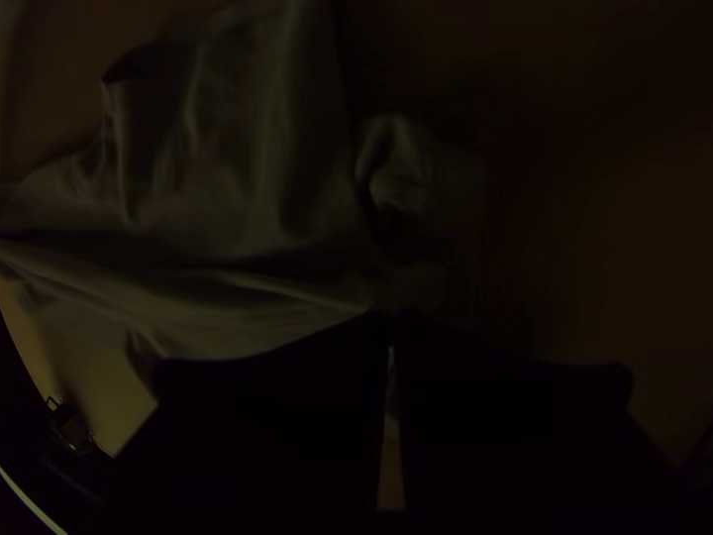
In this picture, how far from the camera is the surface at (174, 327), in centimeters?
15.4 centimeters.
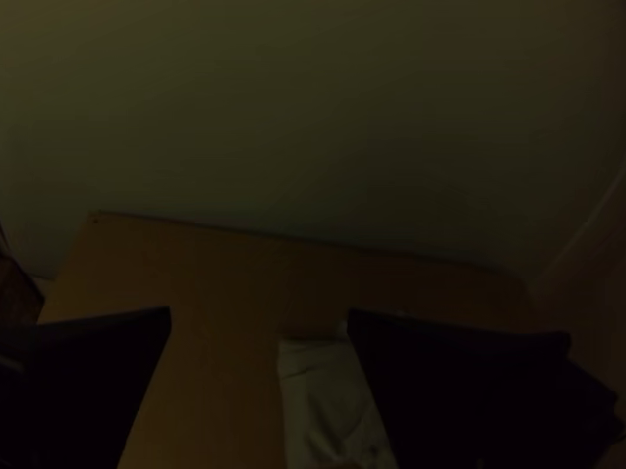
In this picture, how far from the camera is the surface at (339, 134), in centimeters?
47.1 centimeters.
